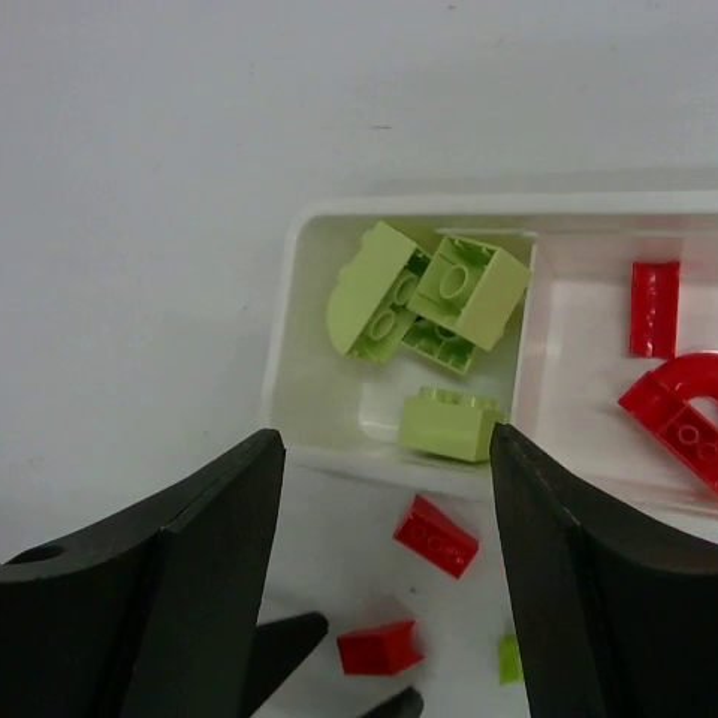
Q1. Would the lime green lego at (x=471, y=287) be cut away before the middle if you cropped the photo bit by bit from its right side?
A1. Yes.

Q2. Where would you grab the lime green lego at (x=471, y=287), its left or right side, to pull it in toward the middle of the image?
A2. Left.

